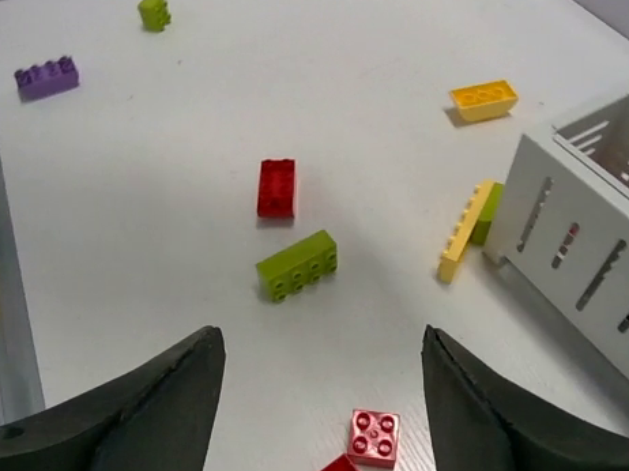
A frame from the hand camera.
Q1. If an outpainting tool extended the scene outward past the long yellow lego at (451, 256), away from the lime brick at (294, 267), which border would grow, left or right?
A1. Right

Q2. In the horizontal range covered by the long yellow lego at (451, 256) and the lime brick at (294, 267), is the lime brick at (294, 267) at the right or left end?
A2. Left

